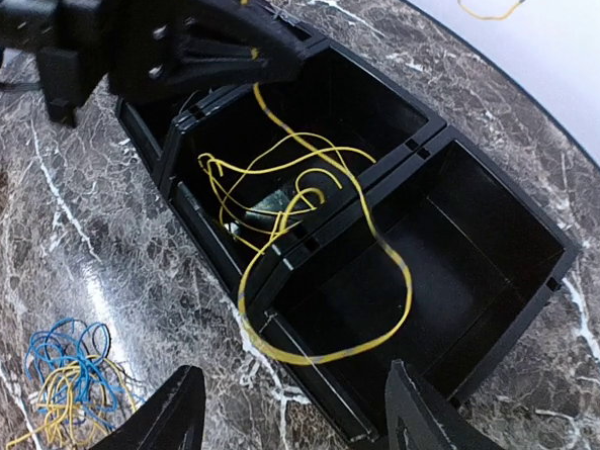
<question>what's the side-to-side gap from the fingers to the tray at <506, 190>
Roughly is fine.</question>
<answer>right by 130 millimetres</answer>
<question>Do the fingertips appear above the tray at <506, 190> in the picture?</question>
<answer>no</answer>
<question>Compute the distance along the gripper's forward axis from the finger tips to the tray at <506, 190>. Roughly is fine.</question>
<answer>112 millimetres</answer>
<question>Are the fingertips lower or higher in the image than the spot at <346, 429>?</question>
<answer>higher</answer>
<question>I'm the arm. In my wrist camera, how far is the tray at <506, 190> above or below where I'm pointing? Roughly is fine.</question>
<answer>up by 16 millimetres</answer>
